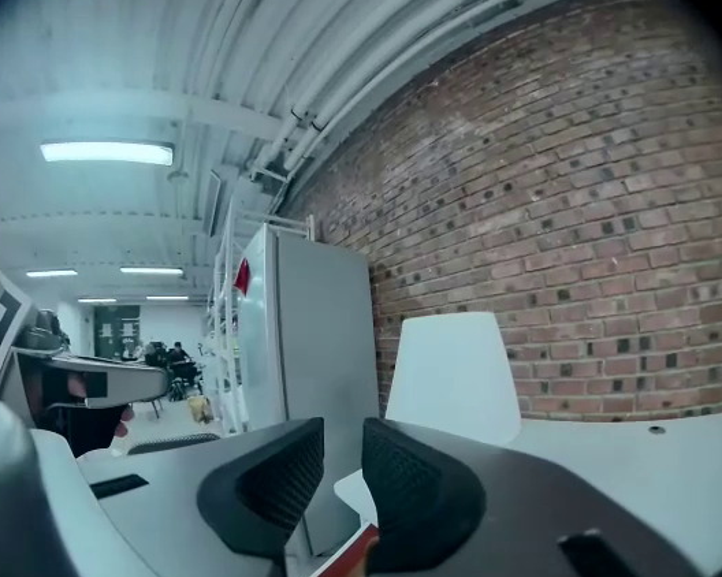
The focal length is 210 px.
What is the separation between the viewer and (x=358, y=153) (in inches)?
51.70

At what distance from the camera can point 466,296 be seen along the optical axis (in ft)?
2.506

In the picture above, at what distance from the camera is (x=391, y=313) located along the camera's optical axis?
102.4 centimetres

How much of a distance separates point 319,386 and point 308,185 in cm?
176.5

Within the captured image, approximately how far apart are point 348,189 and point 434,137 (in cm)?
64.9

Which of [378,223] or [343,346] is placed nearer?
[343,346]

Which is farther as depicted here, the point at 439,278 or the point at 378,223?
the point at 378,223

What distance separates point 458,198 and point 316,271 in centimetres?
67.1

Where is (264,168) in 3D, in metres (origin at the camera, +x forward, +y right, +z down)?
(1.593, -0.815, -1.059)

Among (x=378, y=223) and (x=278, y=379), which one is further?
(x=378, y=223)

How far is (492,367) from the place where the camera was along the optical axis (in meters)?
0.232

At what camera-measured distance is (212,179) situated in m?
1.613

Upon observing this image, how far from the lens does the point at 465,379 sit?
0.777ft

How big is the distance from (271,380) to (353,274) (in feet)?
1.955

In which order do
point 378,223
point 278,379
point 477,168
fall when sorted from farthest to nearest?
1. point 378,223
2. point 477,168
3. point 278,379

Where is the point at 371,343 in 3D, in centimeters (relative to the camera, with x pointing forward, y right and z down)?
(97.5, 5.1, 26.7)

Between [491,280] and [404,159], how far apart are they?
782 mm

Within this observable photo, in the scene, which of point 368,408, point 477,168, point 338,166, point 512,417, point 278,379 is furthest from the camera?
point 338,166

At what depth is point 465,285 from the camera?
2.530ft

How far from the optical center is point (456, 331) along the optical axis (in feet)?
0.872

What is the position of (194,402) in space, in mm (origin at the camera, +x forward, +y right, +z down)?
(1997, -2194, 1456)

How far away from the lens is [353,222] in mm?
1301

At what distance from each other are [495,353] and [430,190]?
0.878 meters
